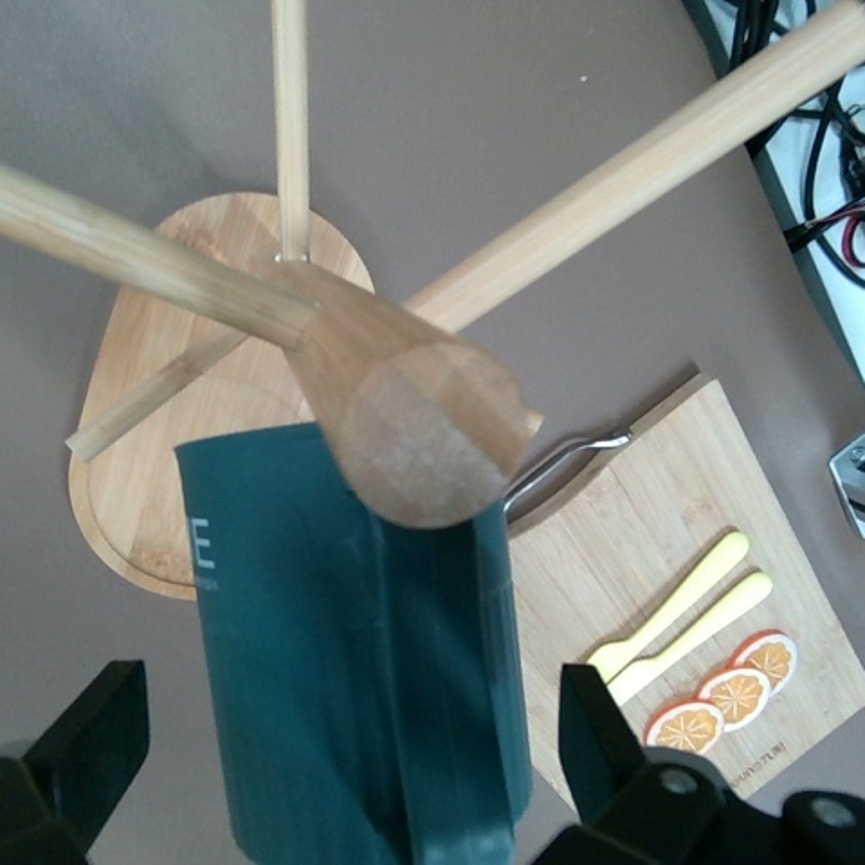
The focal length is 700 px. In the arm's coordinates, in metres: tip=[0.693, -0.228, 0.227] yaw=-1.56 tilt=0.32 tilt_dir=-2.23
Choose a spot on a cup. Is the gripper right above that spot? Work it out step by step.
Cup: at (350, 723)
Spot straight below the gripper: (352, 704)
Error right in the picture ≈ -0.006 m
Error up in the picture ≈ 0.021 m, after correcting for the viewing angle (in raw pixels, the point is below the landing spot)
Picture right, in the arm's axes = (cos(yaw), sin(yaw)) = (cos(-1.56), sin(-1.56)) = (0.011, -1.000)
Picture up, in the arm's axes = (-sin(yaw), cos(yaw)) = (1.000, 0.011)
Move = error right · picture right + error up · picture up = -0.006 · (0.011, -1.000) + 0.021 · (1.000, 0.011) = (0.021, 0.006) m
Target = tip + move = (0.693, -0.228) + (0.021, 0.006) = (0.714, -0.222) m
Length of the move = √(0.021² + 0.006²) = 0.022 m
Lined up (within 0.02 m)? 0.022 ≥ 0.02, so no
